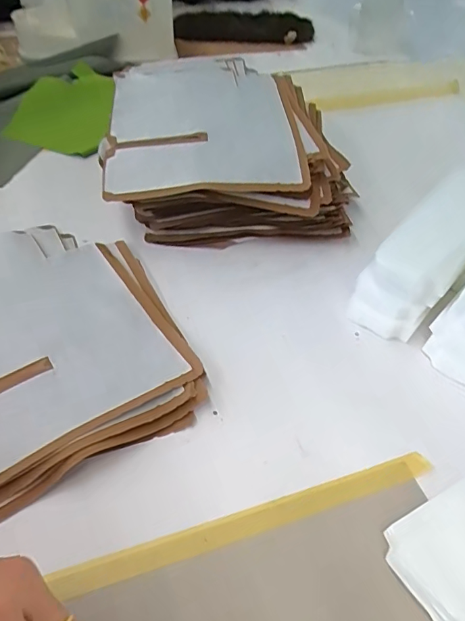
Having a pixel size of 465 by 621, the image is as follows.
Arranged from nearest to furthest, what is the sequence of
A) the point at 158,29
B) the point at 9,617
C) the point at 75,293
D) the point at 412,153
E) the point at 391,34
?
1. the point at 9,617
2. the point at 75,293
3. the point at 412,153
4. the point at 158,29
5. the point at 391,34

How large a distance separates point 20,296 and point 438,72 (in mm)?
785

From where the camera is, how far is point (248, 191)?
0.434 meters

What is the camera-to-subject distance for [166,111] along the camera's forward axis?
20.86 inches

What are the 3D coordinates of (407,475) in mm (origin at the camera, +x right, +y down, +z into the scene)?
(118, 111, 318)

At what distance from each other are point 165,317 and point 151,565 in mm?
188

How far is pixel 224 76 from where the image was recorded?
560 mm

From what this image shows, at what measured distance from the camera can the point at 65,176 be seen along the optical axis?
0.575m

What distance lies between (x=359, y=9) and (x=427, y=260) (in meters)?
0.637

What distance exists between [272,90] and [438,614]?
504mm

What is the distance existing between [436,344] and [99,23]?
632 millimetres

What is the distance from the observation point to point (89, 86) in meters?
0.648

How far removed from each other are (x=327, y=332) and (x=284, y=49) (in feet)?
2.123

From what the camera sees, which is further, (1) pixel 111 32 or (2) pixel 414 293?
(1) pixel 111 32

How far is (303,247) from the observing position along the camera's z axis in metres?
0.474

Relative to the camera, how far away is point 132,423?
324 mm

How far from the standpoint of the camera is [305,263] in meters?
0.464

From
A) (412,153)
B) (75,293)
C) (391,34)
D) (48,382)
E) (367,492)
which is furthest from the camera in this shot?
(391,34)

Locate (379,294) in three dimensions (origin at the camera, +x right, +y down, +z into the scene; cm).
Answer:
(12.1, -1.3, 38.9)

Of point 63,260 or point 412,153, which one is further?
point 412,153

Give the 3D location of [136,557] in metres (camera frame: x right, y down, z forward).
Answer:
(-0.056, 0.144, 0.276)

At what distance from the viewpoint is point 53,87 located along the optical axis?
0.626 m

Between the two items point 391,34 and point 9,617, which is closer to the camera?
point 9,617
